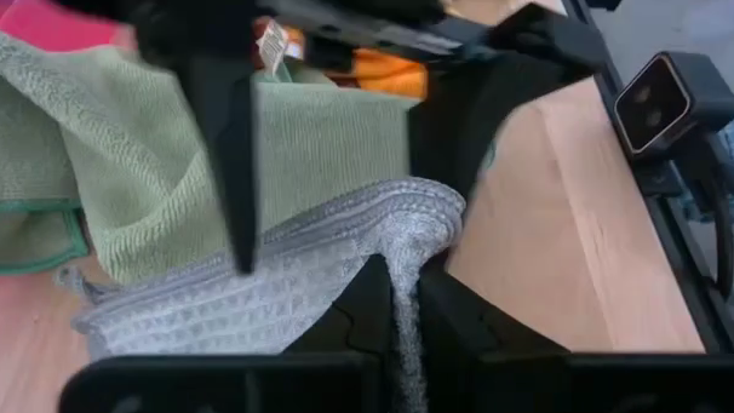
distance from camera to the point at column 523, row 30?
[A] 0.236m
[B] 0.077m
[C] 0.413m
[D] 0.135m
[D]

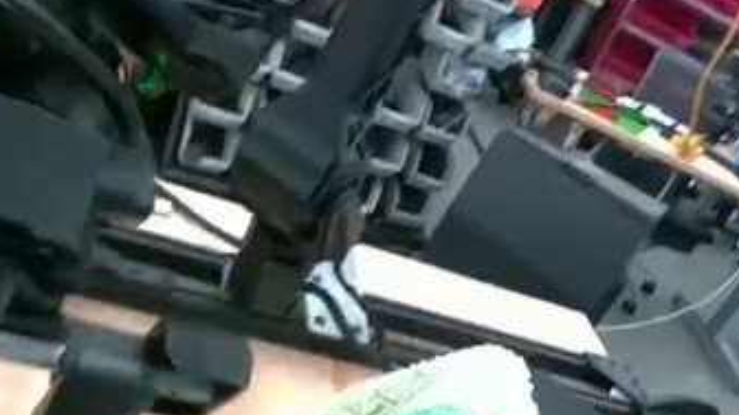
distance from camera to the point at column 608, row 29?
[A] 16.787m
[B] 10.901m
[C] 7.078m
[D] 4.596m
[D]

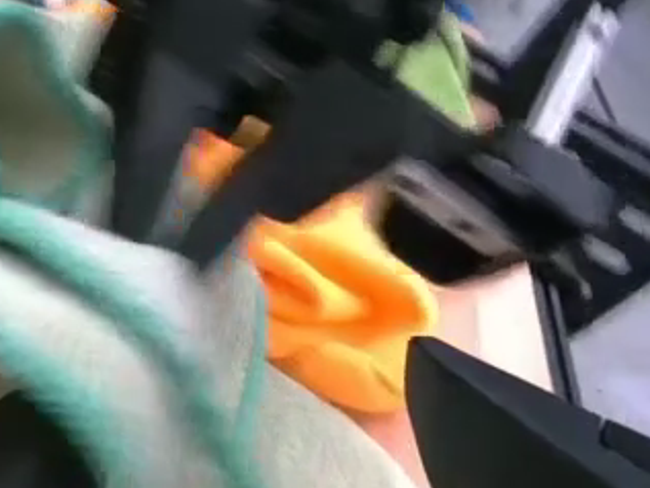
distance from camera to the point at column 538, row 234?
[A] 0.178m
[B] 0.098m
[A]

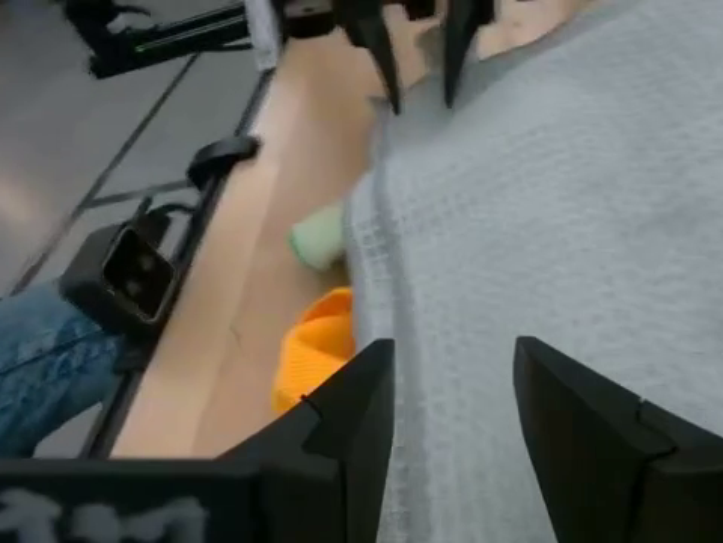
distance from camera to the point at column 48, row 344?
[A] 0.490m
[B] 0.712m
[A]

